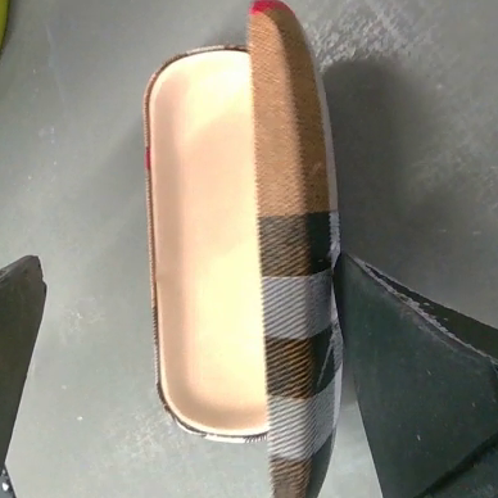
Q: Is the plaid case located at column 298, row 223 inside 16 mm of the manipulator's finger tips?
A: No
